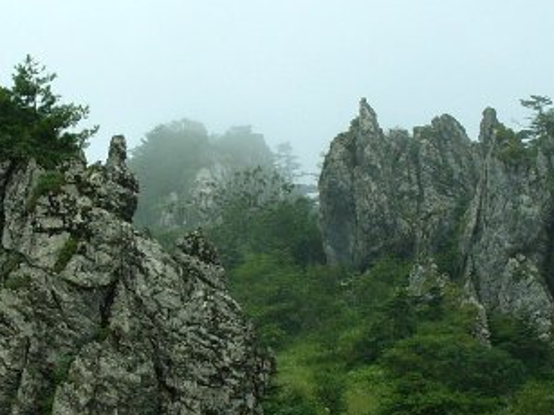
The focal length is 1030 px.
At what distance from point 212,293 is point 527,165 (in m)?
36.5

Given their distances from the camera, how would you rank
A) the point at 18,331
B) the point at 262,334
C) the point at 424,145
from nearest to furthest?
the point at 18,331, the point at 262,334, the point at 424,145

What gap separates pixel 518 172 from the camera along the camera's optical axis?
57403 mm

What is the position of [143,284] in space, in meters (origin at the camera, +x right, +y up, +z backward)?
(-3.06, -1.75, -23.39)

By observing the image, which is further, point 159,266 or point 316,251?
point 316,251

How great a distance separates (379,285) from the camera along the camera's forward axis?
6037 cm

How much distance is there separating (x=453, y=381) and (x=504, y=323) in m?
7.71

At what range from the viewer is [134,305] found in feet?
75.6

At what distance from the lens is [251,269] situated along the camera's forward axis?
66839 millimetres

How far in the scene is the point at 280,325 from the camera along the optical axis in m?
58.5

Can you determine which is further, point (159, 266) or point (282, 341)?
point (282, 341)

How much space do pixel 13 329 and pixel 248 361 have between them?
5.57m

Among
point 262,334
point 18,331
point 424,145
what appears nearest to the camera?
point 18,331

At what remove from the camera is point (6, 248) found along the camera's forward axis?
24.2m

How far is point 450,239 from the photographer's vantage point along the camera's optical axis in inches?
2480

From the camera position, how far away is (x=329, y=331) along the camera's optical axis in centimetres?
5688

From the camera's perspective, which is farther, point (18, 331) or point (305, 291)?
point (305, 291)

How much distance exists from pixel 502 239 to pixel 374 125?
16.4 metres

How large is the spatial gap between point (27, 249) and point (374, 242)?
43.9 meters

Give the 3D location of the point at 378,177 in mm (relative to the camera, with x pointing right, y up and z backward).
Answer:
(6338, 1895, -67369)

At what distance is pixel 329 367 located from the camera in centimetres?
5175

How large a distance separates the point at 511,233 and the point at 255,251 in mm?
22676

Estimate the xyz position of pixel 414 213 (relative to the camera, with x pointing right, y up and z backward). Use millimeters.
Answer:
(8501, -413, -66506)
